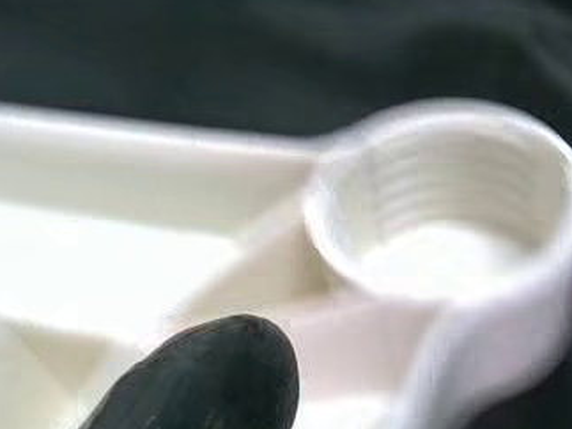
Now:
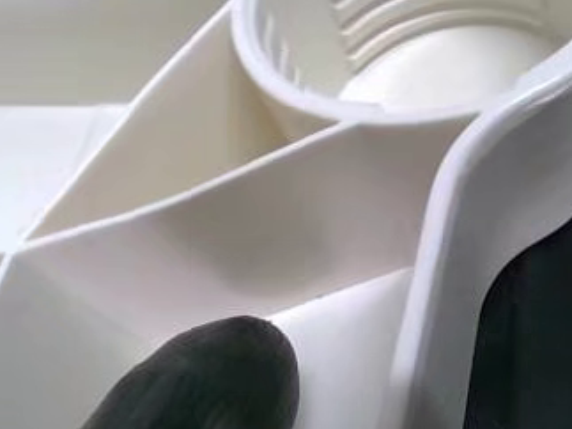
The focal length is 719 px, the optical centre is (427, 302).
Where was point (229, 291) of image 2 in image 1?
hidden
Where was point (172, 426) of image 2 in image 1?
on the gripper
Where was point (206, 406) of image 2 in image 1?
on the gripper
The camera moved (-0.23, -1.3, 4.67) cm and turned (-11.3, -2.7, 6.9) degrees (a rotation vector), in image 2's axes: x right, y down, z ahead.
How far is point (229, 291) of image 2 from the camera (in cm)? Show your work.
Same point in image 1: hidden, so can't triangulate
Depth ≈ 11.1 cm
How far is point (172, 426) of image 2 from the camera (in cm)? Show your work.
Same point in image 1: it moves with the camera, so can't triangulate
Depth ≈ 6.7 cm
